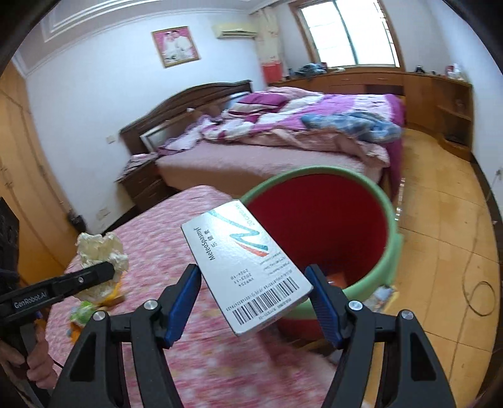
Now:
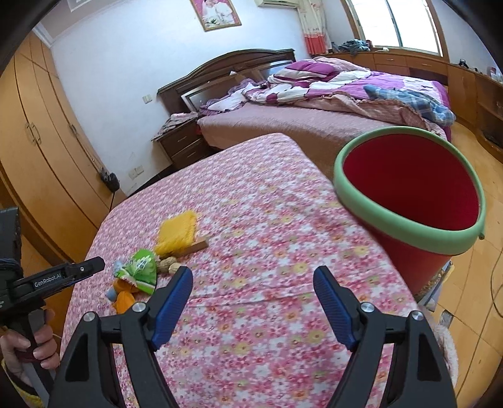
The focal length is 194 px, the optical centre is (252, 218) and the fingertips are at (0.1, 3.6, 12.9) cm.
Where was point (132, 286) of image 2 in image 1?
[78, 327]
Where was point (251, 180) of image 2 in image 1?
[163, 241]
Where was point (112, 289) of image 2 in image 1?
[70, 329]
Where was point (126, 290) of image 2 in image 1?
[76, 330]
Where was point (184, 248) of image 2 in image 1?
[110, 300]
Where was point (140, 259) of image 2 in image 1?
[84, 307]
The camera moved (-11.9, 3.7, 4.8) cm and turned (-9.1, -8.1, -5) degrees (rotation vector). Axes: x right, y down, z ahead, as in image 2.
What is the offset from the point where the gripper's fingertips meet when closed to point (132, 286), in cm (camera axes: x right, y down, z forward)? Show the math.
Match in image 1: (78, 327)
Lens distortion: too large to triangulate
Estimated depth: about 20.5 cm
Right of the camera: about -15.6 cm
Down from the camera: about 8.9 cm
Offset = (right, down, depth) - fingertips = (-15.6, 8.9, 20.5) - (0.1, 3.6, 12.9) = (-15.7, 5.3, 7.6) cm
Would the fingertips close on that exact spot? no
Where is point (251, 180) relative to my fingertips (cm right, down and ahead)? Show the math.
Match in image 1: (163, 241)
Lens distortion: too large to triangulate
Estimated depth: about 31.8 cm
Right of the camera = (x - centre x) * depth / focal length = (251 - 252) * 31.8 / 194 = -0.2 cm
Down from the camera = (y - centre y) * depth / focal length = (180 - 218) * 31.8 / 194 = -6.2 cm
Offset = (right, down, depth) - fingertips = (-0.2, -6.2, 31.8) - (0.1, 3.6, 12.9) = (-0.3, -9.8, 18.9) cm
Would the fingertips close on that exact spot? no
